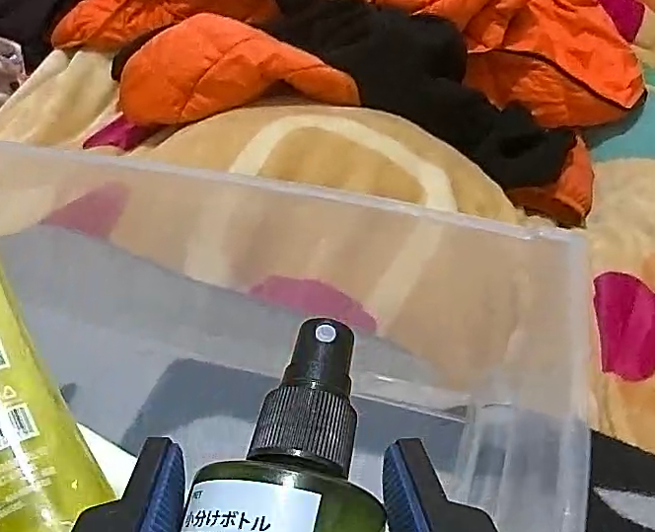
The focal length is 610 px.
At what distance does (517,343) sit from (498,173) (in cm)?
34.6

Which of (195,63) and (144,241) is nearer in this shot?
(144,241)

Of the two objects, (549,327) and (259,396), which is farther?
(259,396)

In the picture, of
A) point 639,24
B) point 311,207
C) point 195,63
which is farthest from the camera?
point 639,24

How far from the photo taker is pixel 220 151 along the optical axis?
0.41m

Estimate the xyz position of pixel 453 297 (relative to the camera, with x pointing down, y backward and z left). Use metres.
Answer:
(0.009, -0.179, -0.037)

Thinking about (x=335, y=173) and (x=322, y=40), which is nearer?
(x=335, y=173)

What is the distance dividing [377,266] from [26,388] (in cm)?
10.5

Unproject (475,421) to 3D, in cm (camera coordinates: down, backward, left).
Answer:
(5.2, -19.8, -5.1)

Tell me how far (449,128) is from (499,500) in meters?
0.38

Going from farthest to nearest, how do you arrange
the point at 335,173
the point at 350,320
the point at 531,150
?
the point at 531,150
the point at 335,173
the point at 350,320

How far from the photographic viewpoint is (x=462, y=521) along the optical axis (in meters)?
0.09

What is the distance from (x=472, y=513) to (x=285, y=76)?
416 mm

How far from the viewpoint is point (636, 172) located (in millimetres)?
548

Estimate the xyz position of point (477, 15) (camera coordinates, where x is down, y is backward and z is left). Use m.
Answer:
(-0.258, -0.577, -0.157)

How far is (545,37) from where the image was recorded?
0.61m

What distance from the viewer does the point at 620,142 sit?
585mm

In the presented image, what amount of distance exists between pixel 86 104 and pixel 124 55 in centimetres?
7.0

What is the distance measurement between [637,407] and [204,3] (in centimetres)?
58.4

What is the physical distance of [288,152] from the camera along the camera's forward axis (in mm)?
409

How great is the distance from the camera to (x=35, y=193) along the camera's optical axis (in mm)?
199

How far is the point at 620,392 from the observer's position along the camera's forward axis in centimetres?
40.7

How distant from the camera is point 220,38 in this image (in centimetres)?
45.5
